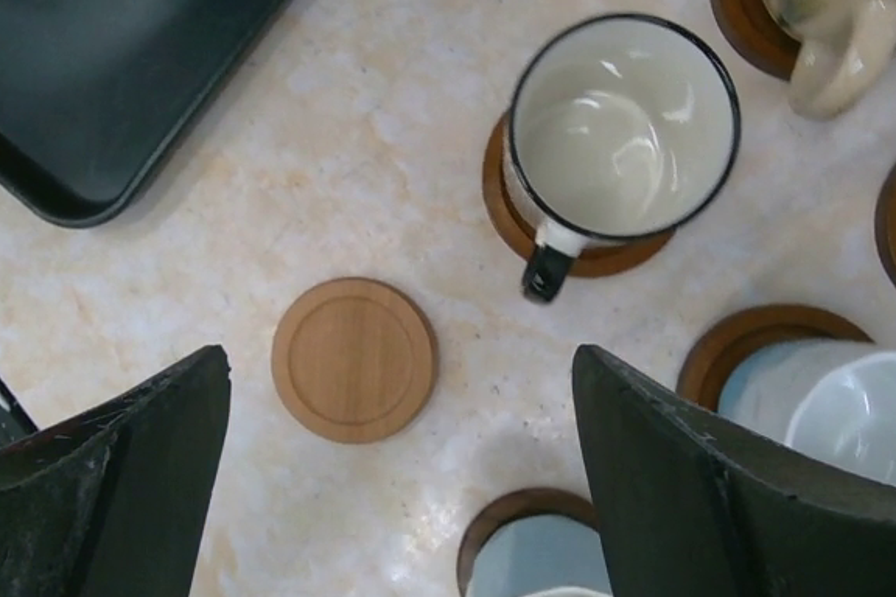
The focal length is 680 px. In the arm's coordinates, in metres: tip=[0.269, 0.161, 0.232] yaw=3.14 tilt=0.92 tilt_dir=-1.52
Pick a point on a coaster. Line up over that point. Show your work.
Coaster: at (357, 342)
Going straight down, the gripper lands at: (437, 324)
Gap right in the picture ≈ -0.044 m
Gap up in the picture ≈ -0.010 m
Picture right, in the arm's axes = (cos(yaw), sin(yaw)) = (cos(3.14), sin(3.14)) = (-1.000, 0.002)
Picture up, in the arm's axes = (-sin(yaw), cos(yaw)) = (-0.002, -1.000)
Move = gap right × picture right + gap up × picture up = -0.044 × (-1.000, 0.002) + (-0.010) × (-0.002, -1.000) = (0.044, 0.010) m
Goal = tip + move = (0.269, 0.161) + (0.044, 0.010) = (0.313, 0.171) m
Length of the move = √(0.044² + 0.010²) = 0.045 m
Lined up to begin with (within 0.02 m)? 0.045 ≥ 0.02, so no
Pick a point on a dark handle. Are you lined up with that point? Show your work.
Dark handle: at (548, 261)
Going straight down, the gripper lands at: (437, 324)
Gap right in the picture ≈ 0.048 m
Gap up in the picture ≈ 0.029 m
Picture right, in the arm's axes = (cos(yaw), sin(yaw)) = (cos(3.14), sin(3.14)) = (-1.000, 0.002)
Picture up, in the arm's axes = (-sin(yaw), cos(yaw)) = (-0.002, -1.000)
Move = gap right × picture right + gap up × picture up = 0.048 × (-1.000, 0.002) + 0.029 × (-0.002, -1.000) = (-0.048, -0.029) m
Goal = tip + move = (0.269, 0.161) + (-0.048, -0.029) = (0.221, 0.132) m
Length of the move = √((-0.048)² + (-0.029)²) = 0.056 m
Lined up (within 0.02 m)? 0.056 ≥ 0.02, so no
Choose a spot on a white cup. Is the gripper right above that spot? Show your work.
White cup: at (623, 136)
Going straight down, the gripper lands at: (437, 324)
Gap right in the picture ≈ 0.098 m
Gap up in the picture ≈ 0.100 m
Picture right, in the arm's axes = (cos(yaw), sin(yaw)) = (cos(3.14), sin(3.14)) = (-1.000, 0.002)
Picture up, in the arm's axes = (-sin(yaw), cos(yaw)) = (-0.002, -1.000)
Move = gap right × picture right + gap up × picture up = 0.098 × (-1.000, 0.002) + 0.100 × (-0.002, -1.000) = (-0.098, -0.100) m
Goal = tip + move = (0.269, 0.161) + (-0.098, -0.100) = (0.171, 0.061) m
Length of the move = √((-0.098)² + (-0.100)²) = 0.140 m
Lined up (within 0.02 m)? 0.140 ≥ 0.02, so no
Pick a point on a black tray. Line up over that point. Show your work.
Black tray: at (58, 20)
Going straight down, the gripper lands at: (437, 324)
Gap right in the picture ≈ -0.221 m
Gap up in the picture ≈ 0.176 m
Picture right, in the arm's axes = (cos(yaw), sin(yaw)) = (cos(3.14), sin(3.14)) = (-1.000, 0.002)
Picture up, in the arm's axes = (-sin(yaw), cos(yaw)) = (-0.002, -1.000)
Move = gap right × picture right + gap up × picture up = -0.221 × (-1.000, 0.002) + 0.176 × (-0.002, -1.000) = (0.221, -0.176) m
Goal = tip + move = (0.269, 0.161) + (0.221, -0.176) = (0.490, -0.015) m
Length of the move = √(0.221² + (-0.176)²) = 0.283 m
Lined up to begin with (within 0.02 m)? 0.283 ≥ 0.02, so no
